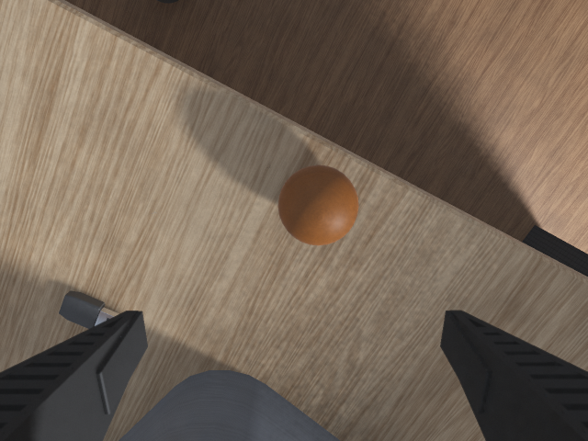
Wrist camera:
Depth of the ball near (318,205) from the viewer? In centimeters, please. 16.8 centimeters
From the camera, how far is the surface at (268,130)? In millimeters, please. 197 millimeters
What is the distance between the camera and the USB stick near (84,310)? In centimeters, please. 22.3 centimeters
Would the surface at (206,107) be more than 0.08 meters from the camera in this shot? Yep
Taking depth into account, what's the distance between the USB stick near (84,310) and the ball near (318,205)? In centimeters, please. 15.7 centimeters
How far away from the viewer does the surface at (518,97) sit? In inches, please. 30.2 inches
